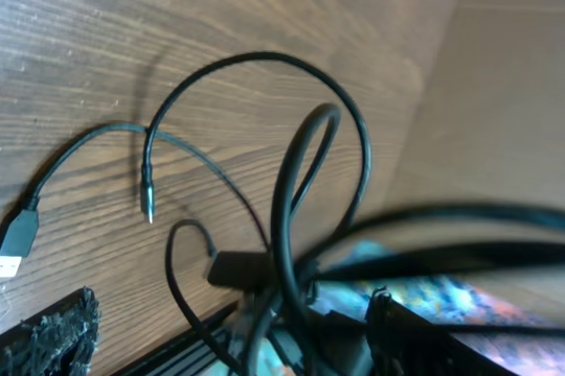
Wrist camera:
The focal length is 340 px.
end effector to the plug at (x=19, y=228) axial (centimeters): 8.7
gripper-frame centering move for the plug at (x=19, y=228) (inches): 4.7 to the left and 1.2 down
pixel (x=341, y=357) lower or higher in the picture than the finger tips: lower
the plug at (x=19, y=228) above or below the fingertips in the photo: above
